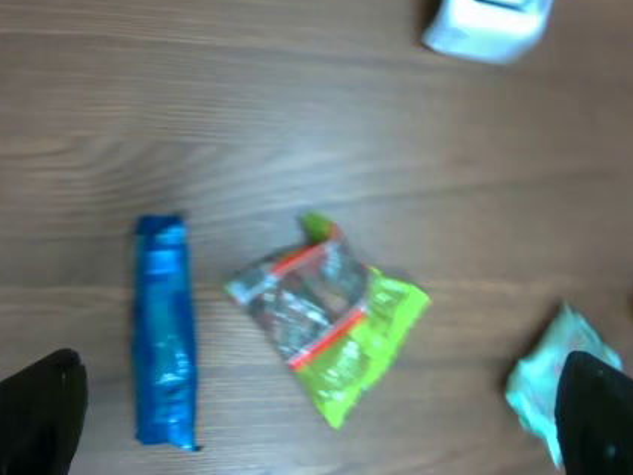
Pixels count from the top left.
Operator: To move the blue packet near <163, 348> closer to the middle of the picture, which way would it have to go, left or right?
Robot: right
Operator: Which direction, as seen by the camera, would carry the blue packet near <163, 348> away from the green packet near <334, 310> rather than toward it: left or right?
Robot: left
